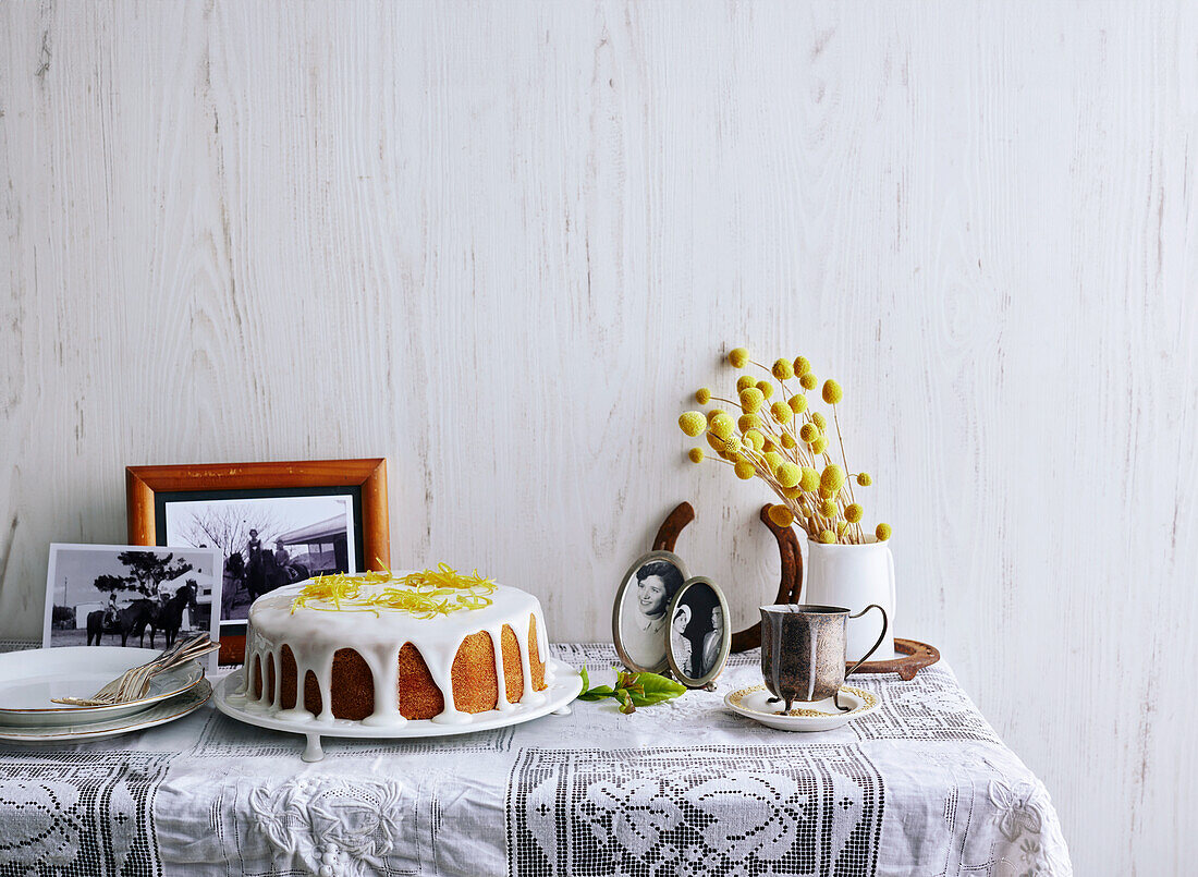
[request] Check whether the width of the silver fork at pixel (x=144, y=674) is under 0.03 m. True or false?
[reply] True
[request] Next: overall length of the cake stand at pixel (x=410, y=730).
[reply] 0.28 m
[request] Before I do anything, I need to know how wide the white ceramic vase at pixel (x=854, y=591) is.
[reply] 0.08 m
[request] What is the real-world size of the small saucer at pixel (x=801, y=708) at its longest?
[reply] 0.12 m
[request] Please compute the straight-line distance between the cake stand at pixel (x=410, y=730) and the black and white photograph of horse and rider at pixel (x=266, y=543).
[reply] 0.32 m
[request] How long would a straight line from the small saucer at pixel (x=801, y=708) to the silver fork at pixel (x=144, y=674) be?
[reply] 0.53 m
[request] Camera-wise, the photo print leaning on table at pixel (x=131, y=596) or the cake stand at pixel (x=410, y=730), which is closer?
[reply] The cake stand
